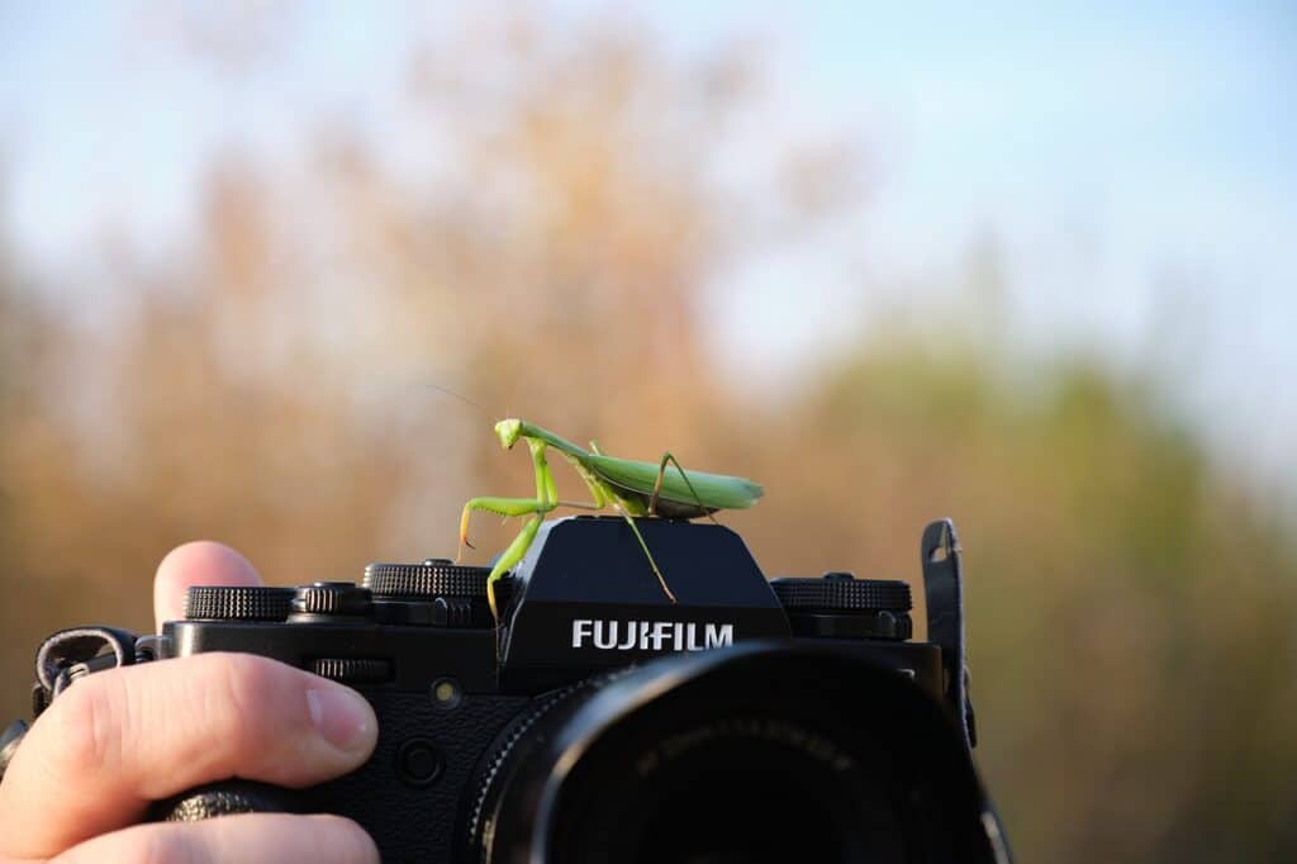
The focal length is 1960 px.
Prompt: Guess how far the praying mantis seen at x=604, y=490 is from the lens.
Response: 13.9 in.

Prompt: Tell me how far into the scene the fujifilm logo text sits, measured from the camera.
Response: 12.6 in.

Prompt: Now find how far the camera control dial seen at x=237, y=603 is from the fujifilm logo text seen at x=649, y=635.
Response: 2.6 in.

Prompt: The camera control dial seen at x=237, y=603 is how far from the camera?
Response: 12.4 in.

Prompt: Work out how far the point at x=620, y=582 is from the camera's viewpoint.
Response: 12.6 in.

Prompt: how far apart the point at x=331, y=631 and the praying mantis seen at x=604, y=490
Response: 2.4 in.

